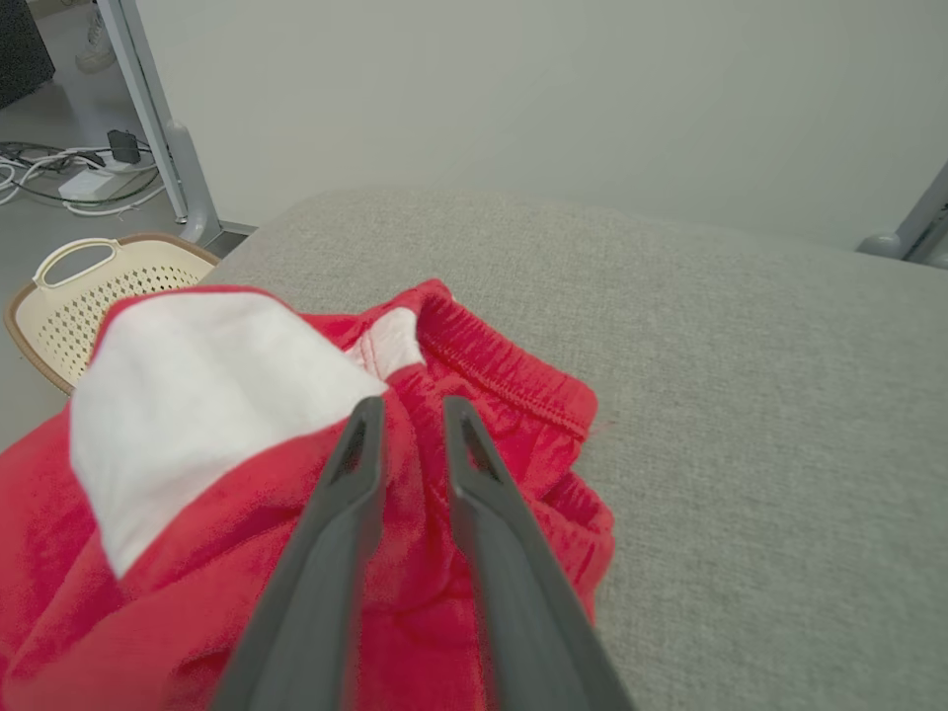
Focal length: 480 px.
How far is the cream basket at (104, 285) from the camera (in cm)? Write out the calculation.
Physical size ≈ 23.7 cm
Opposite edges: (23, 355), (162, 235)
Apparent size = sqrt((162 - 23)^2 + (355 - 235)^2) = 184 px
Distance from the camera = focal length * physical size / apparent size = 480 * 23.7 / 184 = 61.8 cm
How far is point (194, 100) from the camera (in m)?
0.674
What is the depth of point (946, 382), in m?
0.196
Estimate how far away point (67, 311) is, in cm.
62.4
